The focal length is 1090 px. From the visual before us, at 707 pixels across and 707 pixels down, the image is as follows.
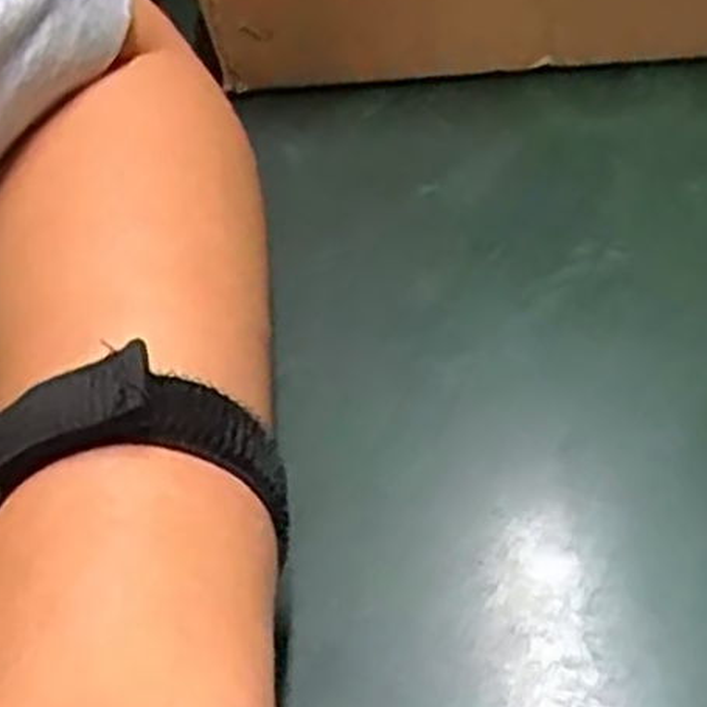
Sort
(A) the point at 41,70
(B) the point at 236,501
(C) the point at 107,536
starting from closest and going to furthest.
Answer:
(C) the point at 107,536
(B) the point at 236,501
(A) the point at 41,70

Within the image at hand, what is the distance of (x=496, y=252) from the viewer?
0.37m

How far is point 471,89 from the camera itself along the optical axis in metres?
0.44

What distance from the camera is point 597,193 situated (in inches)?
15.22

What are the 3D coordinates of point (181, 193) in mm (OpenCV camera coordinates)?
(-46, -43, 291)

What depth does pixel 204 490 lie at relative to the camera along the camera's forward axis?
228 mm

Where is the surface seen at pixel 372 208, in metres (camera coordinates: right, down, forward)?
(0.007, -0.053, 0.397)

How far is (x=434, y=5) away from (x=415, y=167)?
0.06 m

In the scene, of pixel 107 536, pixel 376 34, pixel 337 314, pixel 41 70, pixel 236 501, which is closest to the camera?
pixel 107 536

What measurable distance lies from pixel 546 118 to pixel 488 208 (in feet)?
0.19

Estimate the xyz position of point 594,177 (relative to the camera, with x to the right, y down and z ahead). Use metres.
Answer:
(0.088, -0.064, 0.391)

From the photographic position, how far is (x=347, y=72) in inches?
17.14

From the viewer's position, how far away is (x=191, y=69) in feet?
1.11

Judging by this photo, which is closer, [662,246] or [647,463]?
[647,463]

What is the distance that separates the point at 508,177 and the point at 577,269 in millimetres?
56

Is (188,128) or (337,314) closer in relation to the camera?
(188,128)

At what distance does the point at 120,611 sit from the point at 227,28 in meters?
0.29

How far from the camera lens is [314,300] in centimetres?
35.2

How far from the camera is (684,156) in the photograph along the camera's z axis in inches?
15.46

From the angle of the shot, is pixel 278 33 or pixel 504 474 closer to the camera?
pixel 504 474

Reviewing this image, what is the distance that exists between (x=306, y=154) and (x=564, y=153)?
0.322ft

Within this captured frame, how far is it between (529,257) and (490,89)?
100 millimetres

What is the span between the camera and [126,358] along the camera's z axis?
23.4cm
